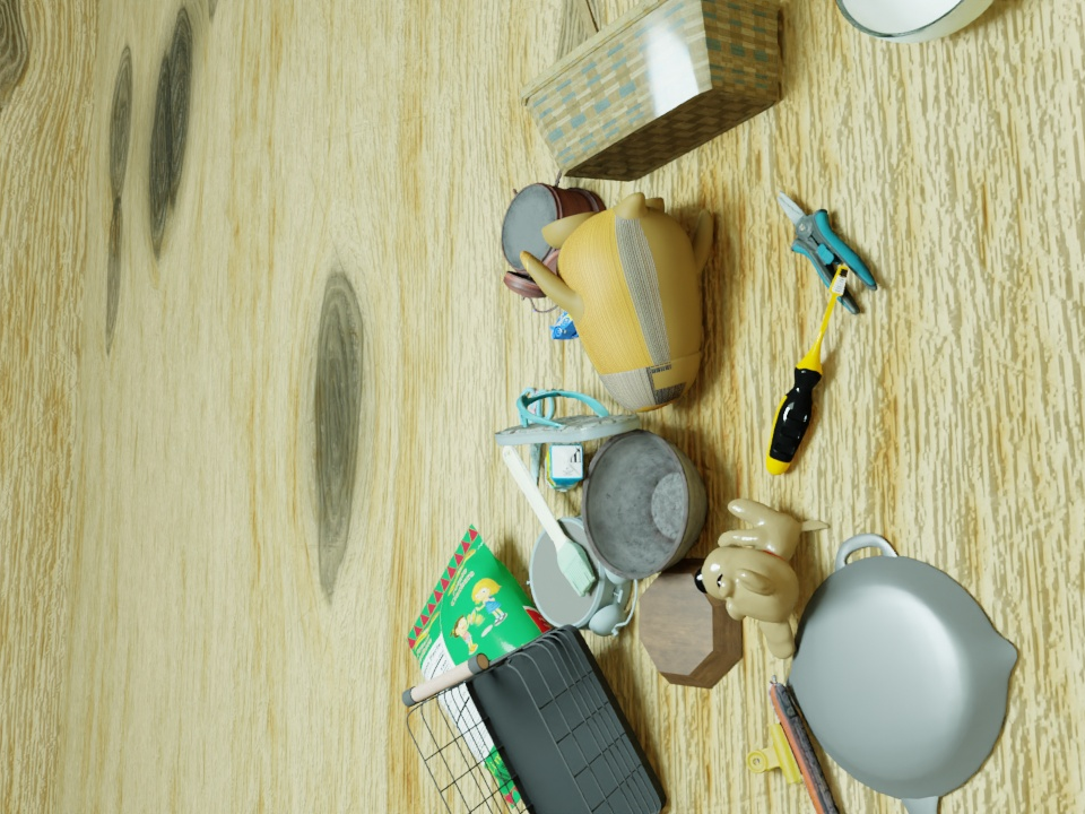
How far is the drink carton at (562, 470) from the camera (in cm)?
110.7
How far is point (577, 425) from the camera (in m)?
1.052
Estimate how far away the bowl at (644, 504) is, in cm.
102.4
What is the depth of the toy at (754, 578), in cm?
90.7
